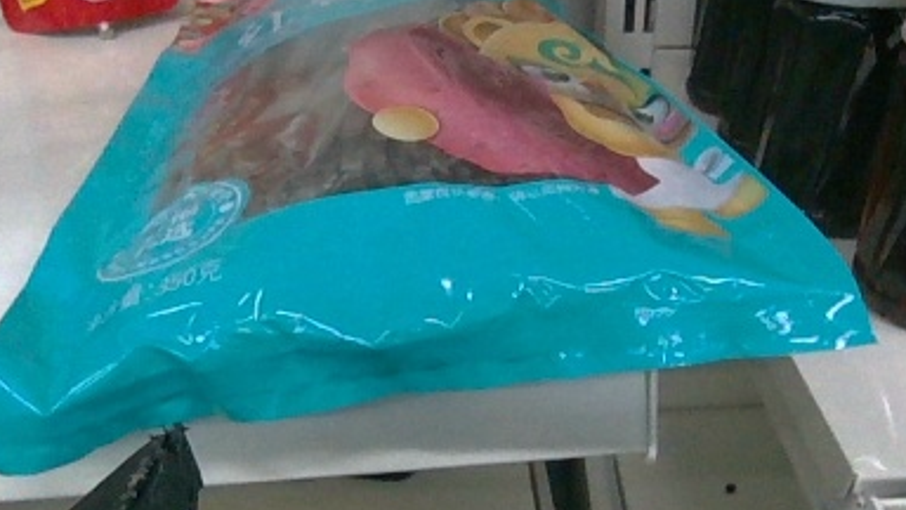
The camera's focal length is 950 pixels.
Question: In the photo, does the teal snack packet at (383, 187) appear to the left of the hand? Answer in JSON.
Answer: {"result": true}

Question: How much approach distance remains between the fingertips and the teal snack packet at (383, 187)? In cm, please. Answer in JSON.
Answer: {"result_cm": 14.5}

